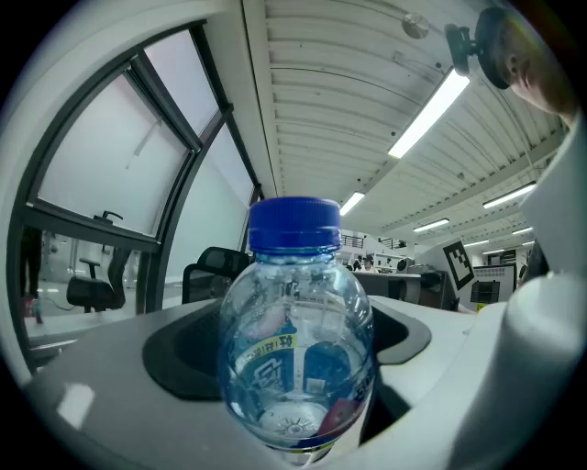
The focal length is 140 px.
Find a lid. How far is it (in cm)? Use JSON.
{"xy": [280, 222], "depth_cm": 7.7}
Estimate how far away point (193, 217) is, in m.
1.14
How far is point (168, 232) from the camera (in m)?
0.76
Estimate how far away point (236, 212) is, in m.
2.09
